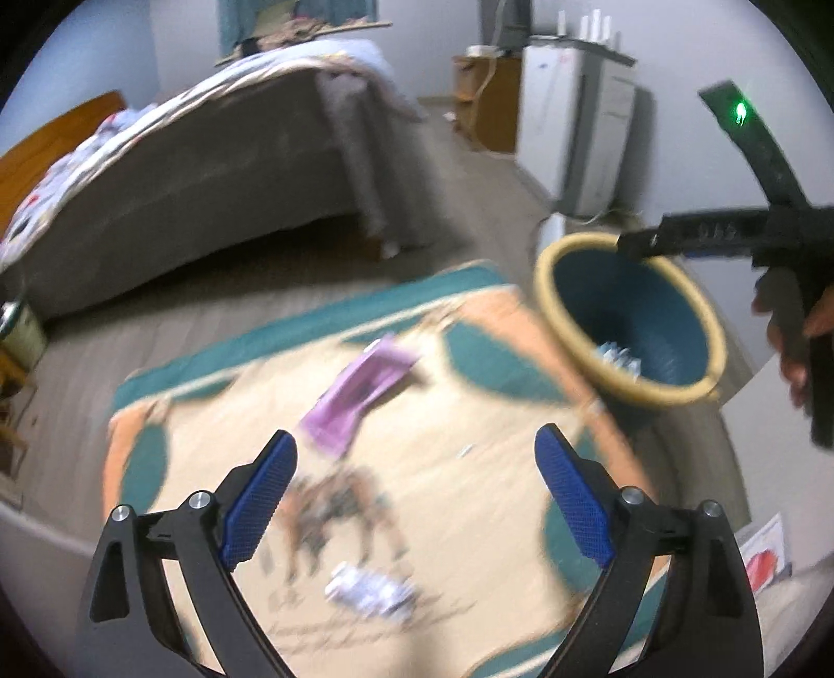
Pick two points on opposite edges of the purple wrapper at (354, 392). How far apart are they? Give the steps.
True size ≈ 3.9 cm
Edge pixels: (336, 378), (372, 406)
Size in pixels = √((372 − 336)² + (406 − 378)²) = 46 px
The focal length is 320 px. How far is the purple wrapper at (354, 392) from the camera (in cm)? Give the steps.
Depth = focal length × true size ÷ size in pixels = 320 × 3.9 ÷ 46 = 27.1 cm
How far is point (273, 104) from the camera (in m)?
0.458
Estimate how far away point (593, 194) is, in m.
0.860
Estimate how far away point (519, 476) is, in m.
0.221
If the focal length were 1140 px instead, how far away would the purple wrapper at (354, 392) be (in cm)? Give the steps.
Depth = focal length × true size ÷ size in pixels = 1140 × 3.9 ÷ 46 = 96.7 cm
